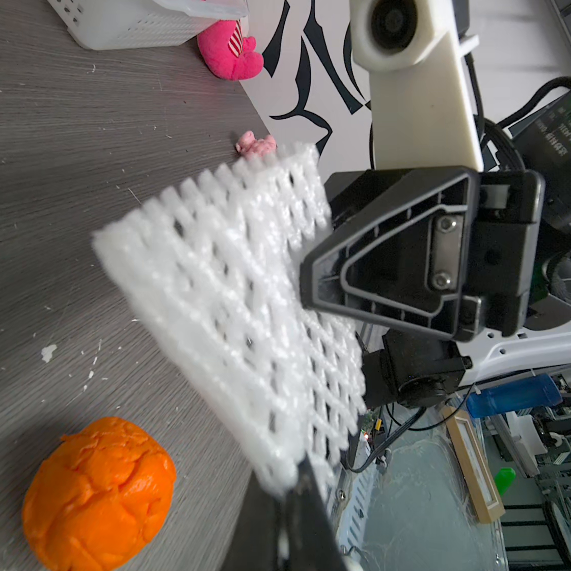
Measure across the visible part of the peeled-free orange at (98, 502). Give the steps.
True size: about 6.2 cm
Opposite edges: (46, 459), (148, 543)
Apparent size = sqrt((148 - 46)^2 + (543 - 459)^2) = 132 px
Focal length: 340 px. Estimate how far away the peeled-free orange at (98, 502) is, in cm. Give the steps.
Distance from the camera = focal length * true size / apparent size = 340 * 6.2 / 132 = 16.0 cm
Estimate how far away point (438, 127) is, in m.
0.136
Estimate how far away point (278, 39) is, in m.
0.644
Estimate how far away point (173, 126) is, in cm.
41.1
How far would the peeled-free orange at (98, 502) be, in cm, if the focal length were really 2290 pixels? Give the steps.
Distance from the camera = focal length * true size / apparent size = 2290 * 6.2 / 132 = 107.6 cm
